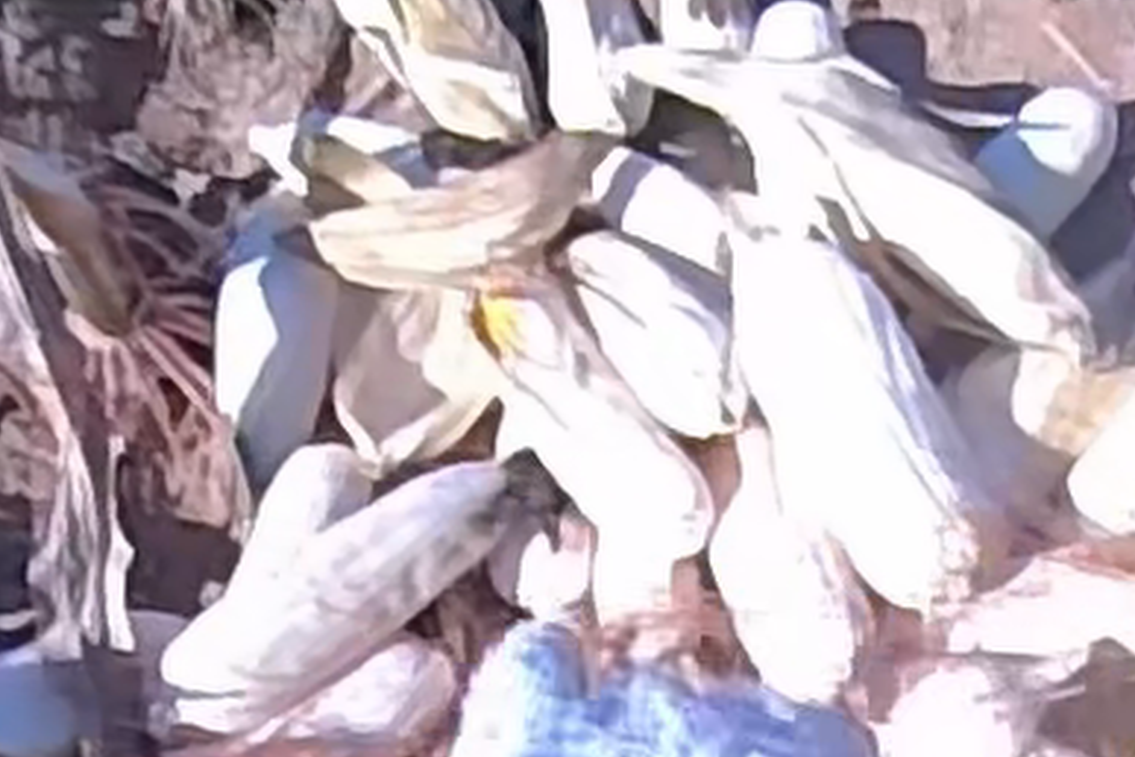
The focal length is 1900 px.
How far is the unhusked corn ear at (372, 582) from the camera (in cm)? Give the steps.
Edge pixels: (172, 724), (534, 468)
True size ≈ 20.3 cm
Size in pixels = √((534 − 172)² + (724 − 468)²) = 443 px
Distance = focal length × true size / size in pixels = 1900 × 20.3 / 443 = 87.1 cm
